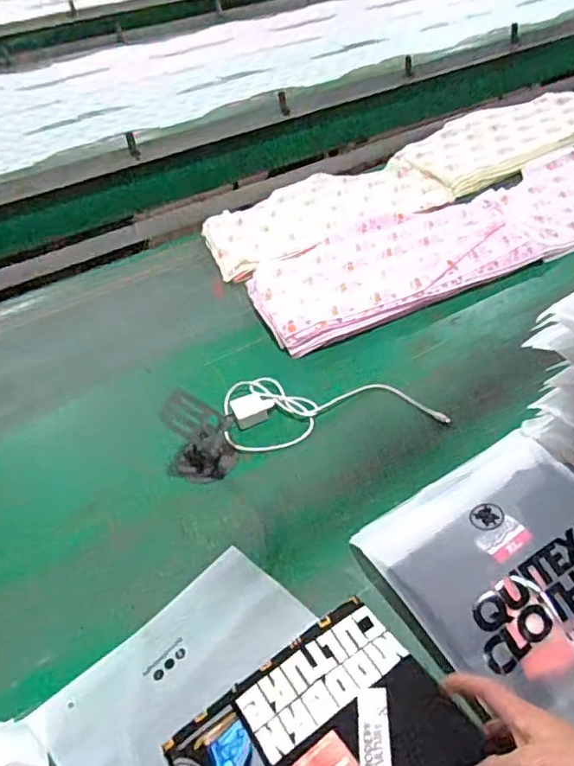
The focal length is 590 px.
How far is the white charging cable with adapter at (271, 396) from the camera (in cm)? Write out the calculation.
Edges: (222, 414), (447, 416)
True span ≈ 31.3 cm
Span in the image = √((447 − 222)² + (416 − 414)²) = 225 px
Depth = focal length × true span / span in the image = 590 × 31.3 / 225 = 82.1 cm
